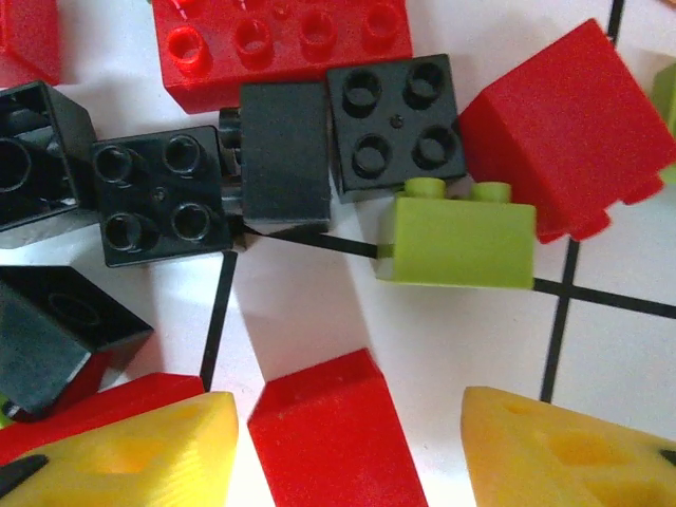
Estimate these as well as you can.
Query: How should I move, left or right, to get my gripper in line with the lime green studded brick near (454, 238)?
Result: Hmm, right.
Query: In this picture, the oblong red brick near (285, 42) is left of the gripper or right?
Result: My answer: left.
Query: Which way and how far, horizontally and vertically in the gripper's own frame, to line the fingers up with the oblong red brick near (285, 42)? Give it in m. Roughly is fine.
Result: The in-plane displacement from the gripper axis to the oblong red brick near (285, 42) amounts to 0.02 metres left and 0.07 metres up.
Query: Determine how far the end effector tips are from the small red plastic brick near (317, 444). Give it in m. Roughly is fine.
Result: The small red plastic brick near (317, 444) is 0.01 metres away.
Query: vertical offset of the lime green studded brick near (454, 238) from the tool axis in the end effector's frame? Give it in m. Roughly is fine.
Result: For the arm to point straight at the lime green studded brick near (454, 238), its up/down shift in the gripper frame is 0.04 metres up.
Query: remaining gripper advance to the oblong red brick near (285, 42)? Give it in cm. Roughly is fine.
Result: The oblong red brick near (285, 42): 5 centimetres.
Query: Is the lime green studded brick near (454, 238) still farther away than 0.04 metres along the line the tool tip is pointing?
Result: no
